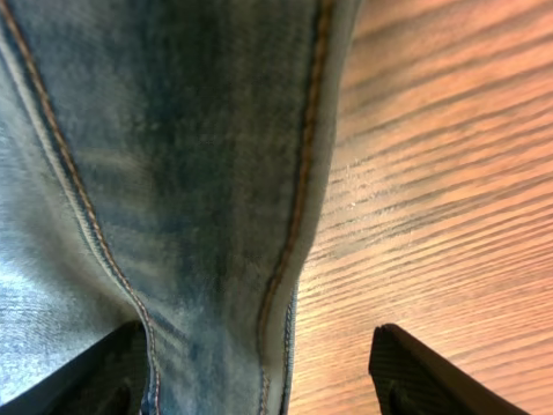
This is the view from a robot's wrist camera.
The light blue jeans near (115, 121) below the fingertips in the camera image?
no
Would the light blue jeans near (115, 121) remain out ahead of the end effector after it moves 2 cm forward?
yes
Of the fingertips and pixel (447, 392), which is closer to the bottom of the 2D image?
pixel (447, 392)
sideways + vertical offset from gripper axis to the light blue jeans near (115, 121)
42 mm to the left; 48 mm up
